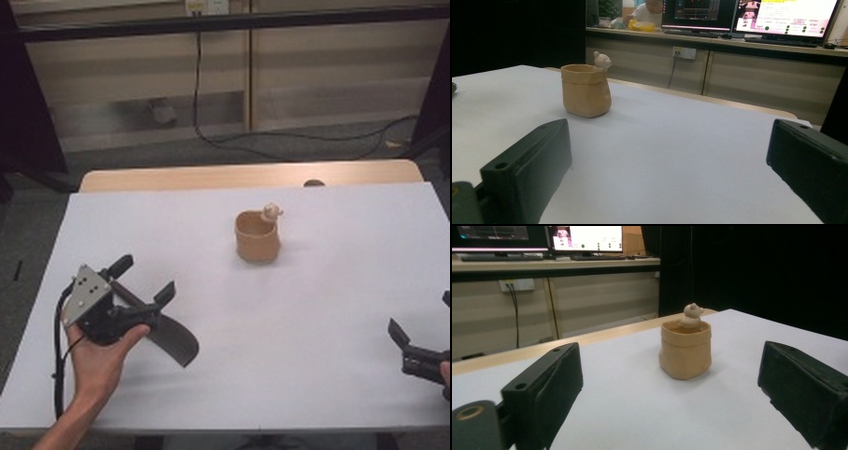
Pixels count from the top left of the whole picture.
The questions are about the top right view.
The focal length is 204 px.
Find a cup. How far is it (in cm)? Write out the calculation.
Position in the image: (585, 90)
Edge pixels: (562, 85), (608, 85)
Size in the image = 608 - 562 = 46 px
Physical size ≈ 7.5 cm
Distance from the camera = focal length * physical size / size in the image = 204 * 7.5 / 46 = 33.3 cm
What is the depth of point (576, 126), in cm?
31.4
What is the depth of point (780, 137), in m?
0.08
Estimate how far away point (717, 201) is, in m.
0.20
